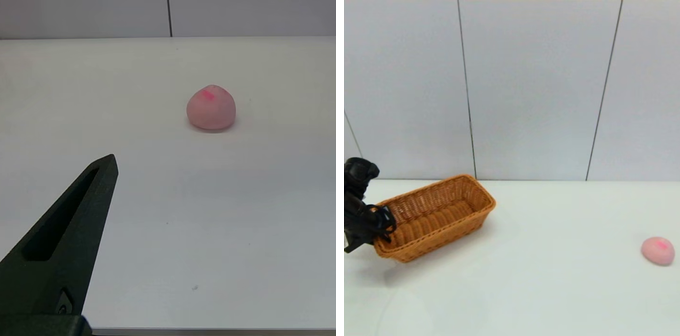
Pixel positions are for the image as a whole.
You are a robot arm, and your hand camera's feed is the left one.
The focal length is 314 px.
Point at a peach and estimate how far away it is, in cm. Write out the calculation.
Location: (211, 107)
Opposite edges: (186, 108), (236, 108)
Size in the image = 236 - 186 = 50 px
Actual size ≈ 6.5 cm
Depth = focal length · actual size / size in the image = 314 · 6.5 / 50 = 40.8 cm
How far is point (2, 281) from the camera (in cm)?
6.8
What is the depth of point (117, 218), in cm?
32.4
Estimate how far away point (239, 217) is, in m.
0.320
